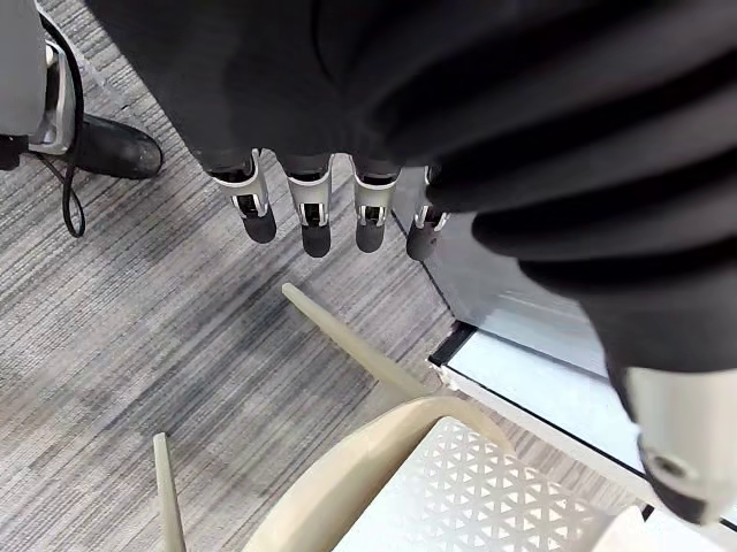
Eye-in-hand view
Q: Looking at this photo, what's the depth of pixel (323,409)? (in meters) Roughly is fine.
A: 0.77 meters
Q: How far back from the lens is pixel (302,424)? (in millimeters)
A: 752 millimeters
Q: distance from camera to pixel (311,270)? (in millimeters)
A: 678 millimeters
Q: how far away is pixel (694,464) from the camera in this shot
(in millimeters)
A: 116 millimeters
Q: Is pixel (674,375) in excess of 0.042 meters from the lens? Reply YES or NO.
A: YES
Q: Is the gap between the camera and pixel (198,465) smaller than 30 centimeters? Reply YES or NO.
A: NO
